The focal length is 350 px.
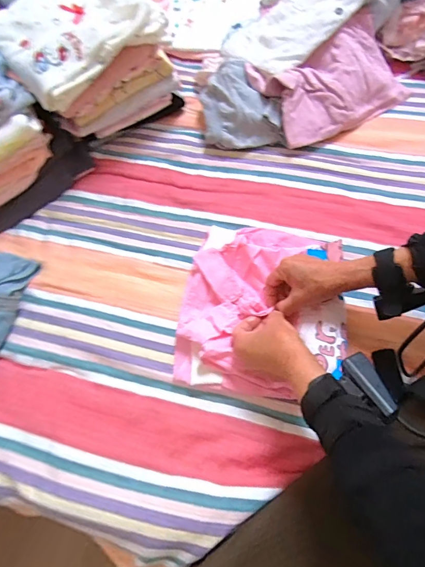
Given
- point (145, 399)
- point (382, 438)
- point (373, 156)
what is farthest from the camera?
point (373, 156)

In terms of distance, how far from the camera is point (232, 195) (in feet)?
1.95

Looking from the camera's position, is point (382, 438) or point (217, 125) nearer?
point (382, 438)

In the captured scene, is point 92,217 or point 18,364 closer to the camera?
point 18,364

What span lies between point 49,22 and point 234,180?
40.4 centimetres

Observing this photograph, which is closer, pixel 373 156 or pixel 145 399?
pixel 145 399

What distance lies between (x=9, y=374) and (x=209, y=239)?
13.27 inches

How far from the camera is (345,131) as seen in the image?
57.6 cm

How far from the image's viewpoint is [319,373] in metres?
0.36

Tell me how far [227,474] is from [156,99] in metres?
0.60

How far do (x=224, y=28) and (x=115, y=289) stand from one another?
1.981 feet

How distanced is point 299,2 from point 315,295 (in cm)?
56.7

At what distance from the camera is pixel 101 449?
487 millimetres

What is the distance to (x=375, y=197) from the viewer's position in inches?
21.28

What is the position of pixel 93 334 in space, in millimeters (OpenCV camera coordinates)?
(-168, 68, 549)

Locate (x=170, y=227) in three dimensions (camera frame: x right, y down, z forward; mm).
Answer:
(-68, -100, 597)

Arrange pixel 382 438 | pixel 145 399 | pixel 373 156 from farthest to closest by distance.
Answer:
pixel 373 156 > pixel 145 399 > pixel 382 438

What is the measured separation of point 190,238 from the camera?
1.916 feet

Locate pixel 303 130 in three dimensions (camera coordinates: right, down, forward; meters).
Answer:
(0.163, -0.274, 0.575)

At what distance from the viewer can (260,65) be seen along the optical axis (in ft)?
1.97

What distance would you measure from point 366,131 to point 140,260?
46.4 cm

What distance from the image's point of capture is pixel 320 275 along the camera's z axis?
43.9 cm

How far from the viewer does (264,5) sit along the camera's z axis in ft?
2.21
